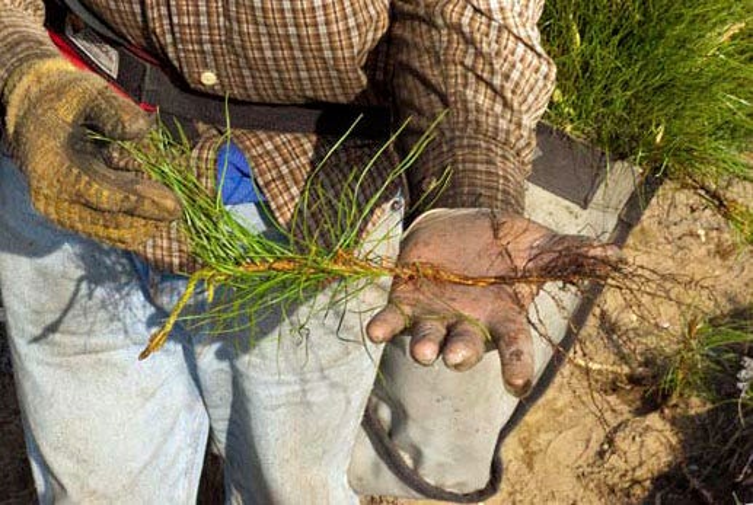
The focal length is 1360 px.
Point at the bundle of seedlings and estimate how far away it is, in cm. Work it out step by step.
Location: (300, 249)
Endpoints: (187, 236), (637, 280)
Span in the image = sqrt((637 - 187)**2 + (280 - 236)**2) = 452 px
True span ~ 33.5 cm
Distance from the camera = focal length * true span / span in the image = 1360 * 33.5 / 452 = 100.8 cm
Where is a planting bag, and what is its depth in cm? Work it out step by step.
Location: (476, 403)
Endpoints: (395, 494), (616, 162)
Span in the image = sqrt((616 - 395)**2 + (494 - 162)**2) = 399 px
True span ~ 37.8 cm
Distance from the camera = focal length * true span / span in the image = 1360 * 37.8 / 399 = 128.8 cm
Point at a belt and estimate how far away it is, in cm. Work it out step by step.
Location: (203, 104)
Endpoints: (54, 42), (383, 138)
Span in the image = sqrt((383 - 54)**2 + (138 - 42)**2) = 343 px
True span ~ 26.5 cm
Distance from the camera = focal length * true span / span in the image = 1360 * 26.5 / 343 = 105.1 cm
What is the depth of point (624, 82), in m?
1.403
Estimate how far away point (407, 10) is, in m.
1.000
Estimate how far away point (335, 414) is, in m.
1.120
